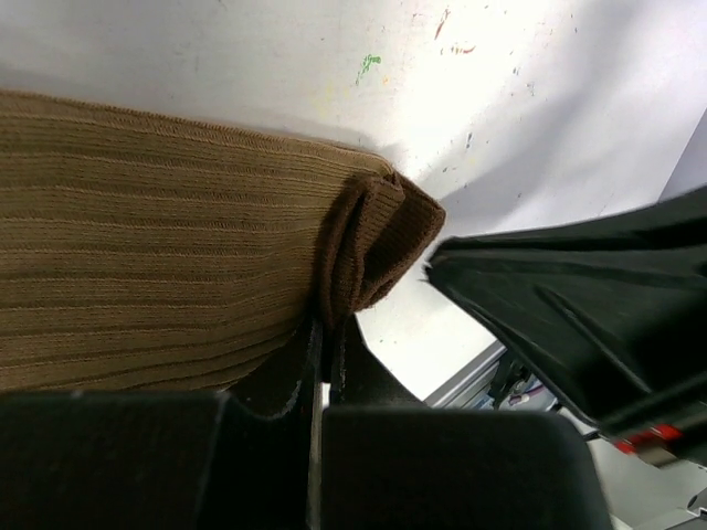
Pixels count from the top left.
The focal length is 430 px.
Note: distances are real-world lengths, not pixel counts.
[request] Checking: how far is pixel (204, 183) from pixel (637, 105)?
[reply] 12.6 inches.
[request] Could you check if pixel (211, 230) is closer to the camera than 7 inches?
[reply] Yes.
[request] What's the camera depth reading for pixel (419, 253)?
[reply] 5.6 inches.
